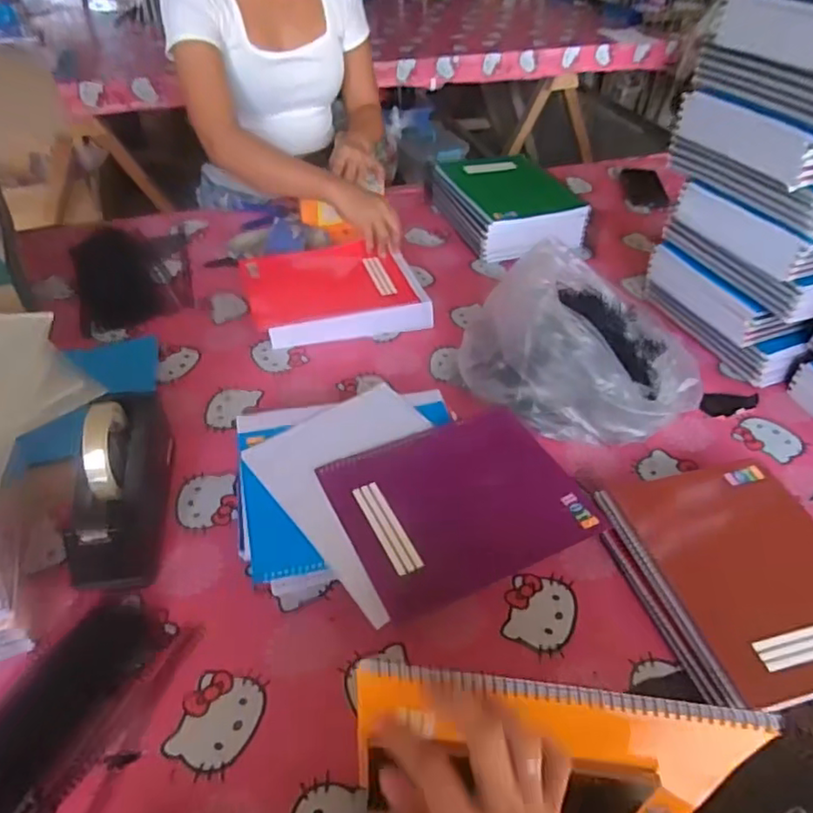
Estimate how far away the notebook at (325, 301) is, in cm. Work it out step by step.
Edge pixels: (250, 310), (419, 283)
True size ≈ 27.5 cm
Size in the image = √((419 − 250)² + (310 − 283)²) = 171 px
Focal length ≈ 640 px
Distance = focal length × true size / size in the image = 640 × 27.5 / 171 = 102.9 cm
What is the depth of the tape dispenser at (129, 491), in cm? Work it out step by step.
Edge pixels: (132, 393), (107, 589)
True size ≈ 21.0 cm
Size in the image = √((132 − 107)² + (589 − 393)²) = 198 px
Distance = focal length × true size / size in the image = 640 × 21.0 / 198 = 67.9 cm
